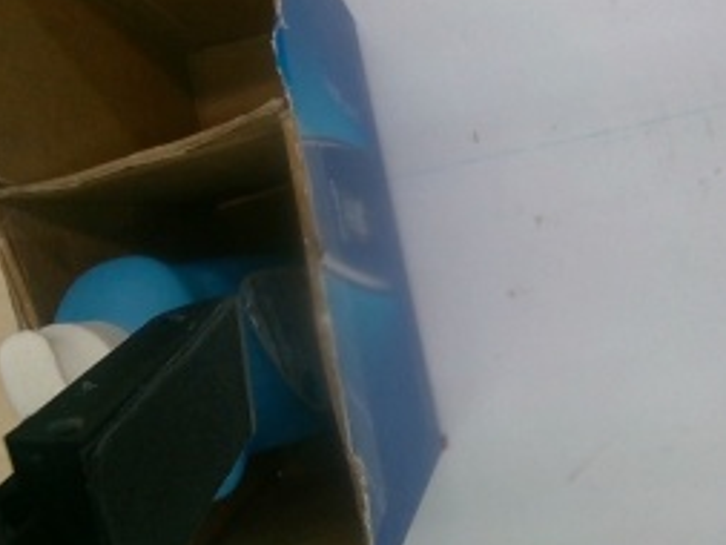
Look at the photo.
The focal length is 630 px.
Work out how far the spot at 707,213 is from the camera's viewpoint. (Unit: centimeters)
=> 30.6
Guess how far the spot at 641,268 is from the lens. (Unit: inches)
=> 12.4
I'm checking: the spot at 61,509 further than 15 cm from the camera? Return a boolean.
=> false
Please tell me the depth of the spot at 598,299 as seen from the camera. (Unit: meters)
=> 0.319
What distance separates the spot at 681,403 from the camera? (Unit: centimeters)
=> 30.9
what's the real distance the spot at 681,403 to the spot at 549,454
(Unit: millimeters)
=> 76
